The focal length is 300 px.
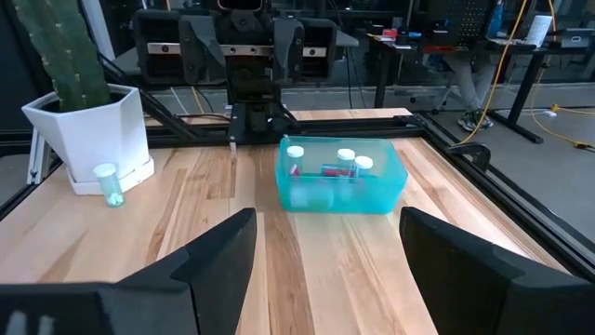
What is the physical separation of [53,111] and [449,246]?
53.6 cm

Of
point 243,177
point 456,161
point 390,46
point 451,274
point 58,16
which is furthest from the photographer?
point 390,46

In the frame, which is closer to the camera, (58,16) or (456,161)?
(58,16)

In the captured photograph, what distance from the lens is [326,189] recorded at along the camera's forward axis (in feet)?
1.35

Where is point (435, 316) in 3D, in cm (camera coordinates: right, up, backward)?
(3.7, -4.1, -8.3)

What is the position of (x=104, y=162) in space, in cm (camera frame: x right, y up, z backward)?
(-28.6, 0.8, -42.6)

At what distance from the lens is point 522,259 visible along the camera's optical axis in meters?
0.07

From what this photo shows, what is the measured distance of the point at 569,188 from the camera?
2.01 m

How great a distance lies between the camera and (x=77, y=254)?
0.35 m

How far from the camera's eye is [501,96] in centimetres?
331.7

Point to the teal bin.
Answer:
[343,174]

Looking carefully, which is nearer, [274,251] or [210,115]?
[274,251]

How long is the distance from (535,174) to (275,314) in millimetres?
2522

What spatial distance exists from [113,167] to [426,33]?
2.22m

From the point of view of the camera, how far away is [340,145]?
1.619 feet

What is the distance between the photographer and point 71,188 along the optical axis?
1.517 ft

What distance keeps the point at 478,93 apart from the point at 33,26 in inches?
126.29

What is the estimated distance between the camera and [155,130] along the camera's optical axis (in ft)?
2.00
